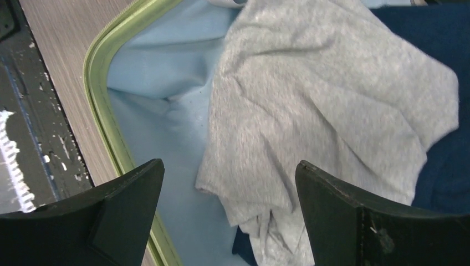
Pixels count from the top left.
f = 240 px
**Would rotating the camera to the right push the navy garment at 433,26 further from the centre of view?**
No

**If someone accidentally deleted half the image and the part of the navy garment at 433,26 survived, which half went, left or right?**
Left

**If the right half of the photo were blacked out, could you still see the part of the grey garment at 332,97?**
No

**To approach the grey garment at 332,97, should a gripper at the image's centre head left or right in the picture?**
Right

